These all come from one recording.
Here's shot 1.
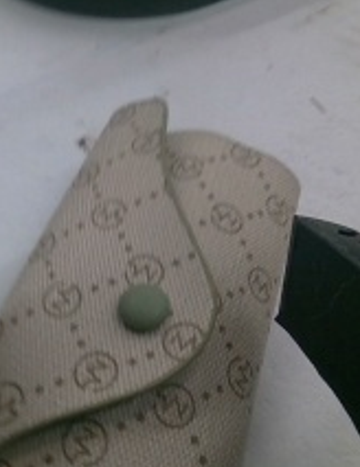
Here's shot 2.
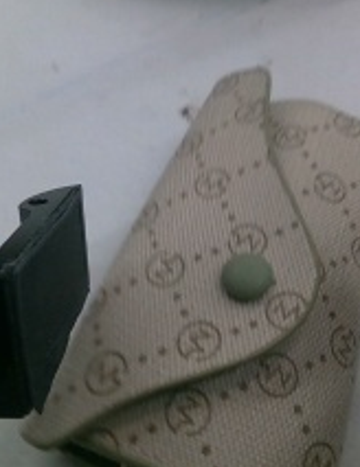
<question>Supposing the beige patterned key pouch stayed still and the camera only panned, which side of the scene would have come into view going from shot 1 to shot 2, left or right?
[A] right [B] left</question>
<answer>[B] left</answer>
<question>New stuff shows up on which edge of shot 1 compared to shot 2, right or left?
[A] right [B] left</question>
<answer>[A] right</answer>
